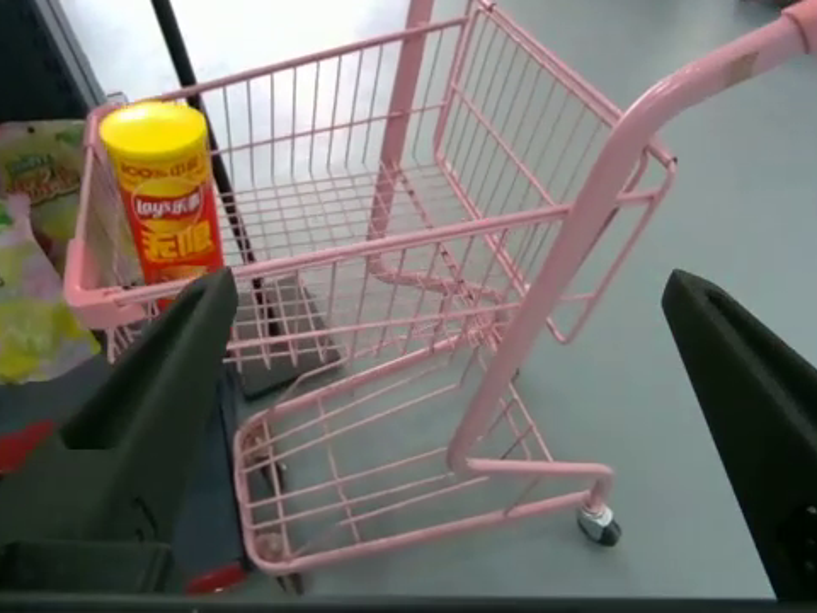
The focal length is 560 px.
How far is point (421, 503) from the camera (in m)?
1.05
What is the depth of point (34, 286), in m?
0.57
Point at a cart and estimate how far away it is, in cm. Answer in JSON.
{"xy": [610, 188], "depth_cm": 40.7}
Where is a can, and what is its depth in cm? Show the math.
Location: (167, 193)
Edges: (121, 196), (212, 183)
Span in the image = √((212 - 121)² + (196 - 183)²) = 92 px
Actual span ≈ 6.3 cm
Depth = focal length × actual span / span in the image = 560 × 6.3 / 92 = 38.3 cm
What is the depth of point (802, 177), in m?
1.72
